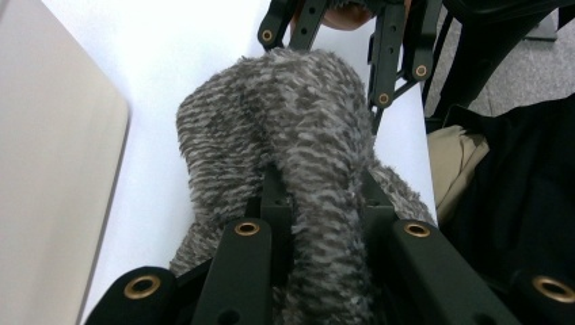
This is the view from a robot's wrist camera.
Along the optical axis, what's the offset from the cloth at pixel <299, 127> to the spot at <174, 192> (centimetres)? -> 18.4
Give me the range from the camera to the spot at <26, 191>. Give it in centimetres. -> 17.4
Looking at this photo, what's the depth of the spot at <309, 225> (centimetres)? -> 7.5
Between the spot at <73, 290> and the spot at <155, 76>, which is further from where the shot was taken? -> spot at <155, 76>
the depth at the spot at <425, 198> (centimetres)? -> 26.1
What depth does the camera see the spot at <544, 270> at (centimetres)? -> 26.4
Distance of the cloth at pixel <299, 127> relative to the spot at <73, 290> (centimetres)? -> 23.7
